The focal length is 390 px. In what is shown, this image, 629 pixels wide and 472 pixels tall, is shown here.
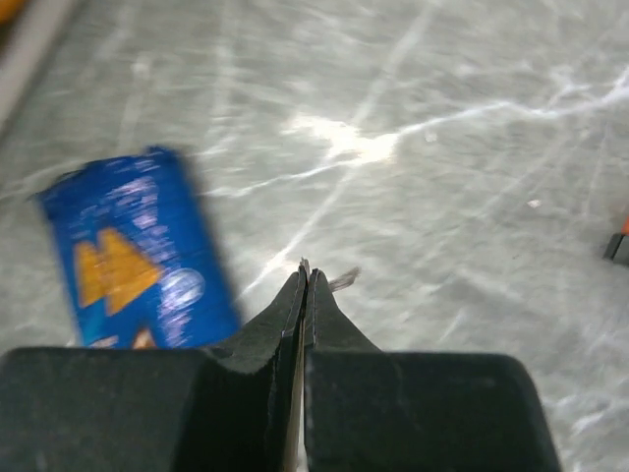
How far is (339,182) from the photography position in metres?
0.282

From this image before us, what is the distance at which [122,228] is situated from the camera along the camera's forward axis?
0.311 meters

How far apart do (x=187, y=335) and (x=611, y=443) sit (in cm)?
29.2

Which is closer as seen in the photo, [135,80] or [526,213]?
[526,213]

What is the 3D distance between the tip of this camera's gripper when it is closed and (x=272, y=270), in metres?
0.163

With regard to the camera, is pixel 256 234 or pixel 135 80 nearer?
pixel 256 234

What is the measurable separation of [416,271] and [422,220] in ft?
0.116

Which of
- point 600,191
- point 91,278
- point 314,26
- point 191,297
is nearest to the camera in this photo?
point 600,191

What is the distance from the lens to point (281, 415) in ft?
0.204

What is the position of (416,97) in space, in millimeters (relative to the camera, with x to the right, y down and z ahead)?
(63, -91, 257)

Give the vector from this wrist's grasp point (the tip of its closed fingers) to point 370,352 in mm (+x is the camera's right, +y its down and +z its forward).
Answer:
(10, -8, -115)

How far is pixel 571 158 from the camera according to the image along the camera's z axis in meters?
0.228

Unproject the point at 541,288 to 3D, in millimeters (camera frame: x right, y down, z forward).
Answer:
(137, 34, 239)

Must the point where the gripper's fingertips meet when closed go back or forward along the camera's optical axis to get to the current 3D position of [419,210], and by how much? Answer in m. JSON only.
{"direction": "forward", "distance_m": 0.113}

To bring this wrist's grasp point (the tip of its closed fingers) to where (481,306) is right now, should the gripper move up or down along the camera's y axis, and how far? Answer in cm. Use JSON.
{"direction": "down", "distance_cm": 2.9}

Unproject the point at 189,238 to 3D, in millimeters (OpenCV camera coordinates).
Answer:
(-105, 4, 305)

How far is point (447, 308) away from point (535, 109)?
0.136 metres

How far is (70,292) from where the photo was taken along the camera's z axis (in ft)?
1.159

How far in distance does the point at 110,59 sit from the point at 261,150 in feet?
0.599

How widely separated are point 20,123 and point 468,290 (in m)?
0.469

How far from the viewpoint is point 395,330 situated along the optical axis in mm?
275

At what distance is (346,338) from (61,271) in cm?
36.8

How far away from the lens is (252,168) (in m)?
0.307

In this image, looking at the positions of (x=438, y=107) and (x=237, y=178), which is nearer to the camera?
(x=438, y=107)

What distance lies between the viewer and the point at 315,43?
0.279 metres

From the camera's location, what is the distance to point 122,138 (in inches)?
13.97

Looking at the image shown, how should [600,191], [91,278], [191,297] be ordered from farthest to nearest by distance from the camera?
1. [91,278]
2. [191,297]
3. [600,191]
